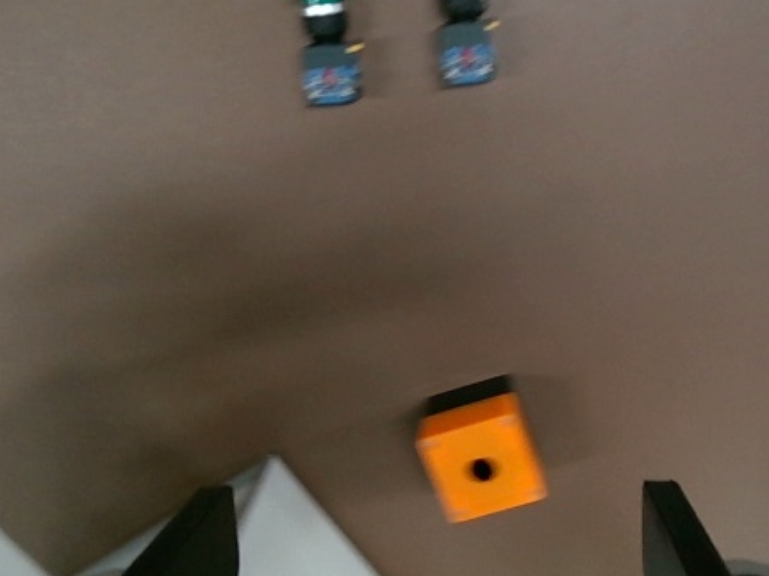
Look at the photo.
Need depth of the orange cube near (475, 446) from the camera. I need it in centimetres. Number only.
50.8
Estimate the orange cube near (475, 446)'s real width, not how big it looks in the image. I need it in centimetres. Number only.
8.0
